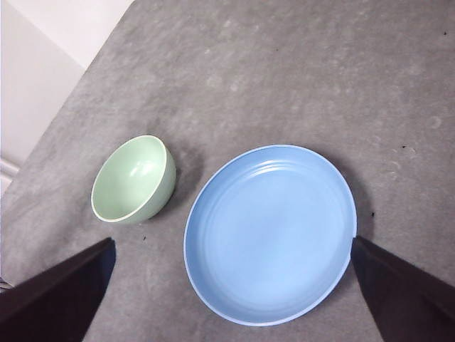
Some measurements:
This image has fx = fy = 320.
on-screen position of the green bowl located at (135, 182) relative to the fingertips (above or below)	above
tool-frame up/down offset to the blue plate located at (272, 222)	down by 114 mm
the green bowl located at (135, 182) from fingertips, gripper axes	left by 160 mm, down by 136 mm and forward by 378 mm
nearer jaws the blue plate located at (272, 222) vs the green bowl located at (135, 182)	blue plate
